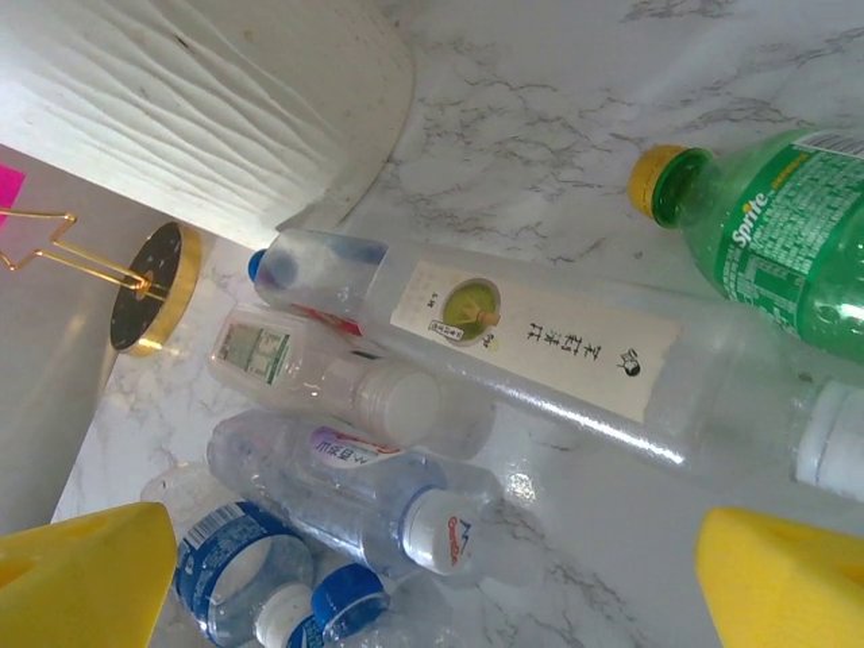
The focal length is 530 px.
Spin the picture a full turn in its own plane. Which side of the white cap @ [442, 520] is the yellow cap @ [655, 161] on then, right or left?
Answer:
Right
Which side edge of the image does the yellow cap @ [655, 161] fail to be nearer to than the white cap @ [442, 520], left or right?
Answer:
Left
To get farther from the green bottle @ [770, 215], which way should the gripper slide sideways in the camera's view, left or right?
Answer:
Left
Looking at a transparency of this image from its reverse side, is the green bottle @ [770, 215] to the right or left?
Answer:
Left
